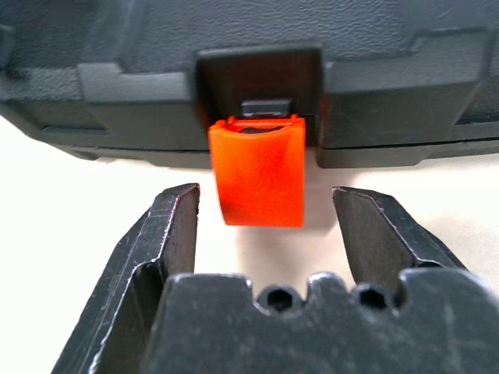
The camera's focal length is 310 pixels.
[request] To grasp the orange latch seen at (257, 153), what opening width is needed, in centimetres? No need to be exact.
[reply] 3 cm
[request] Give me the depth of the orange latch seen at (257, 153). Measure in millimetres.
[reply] 89 mm
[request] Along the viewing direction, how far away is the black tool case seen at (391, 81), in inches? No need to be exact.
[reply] 3 in
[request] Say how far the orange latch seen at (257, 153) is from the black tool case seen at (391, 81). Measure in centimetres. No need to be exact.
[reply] 4 cm
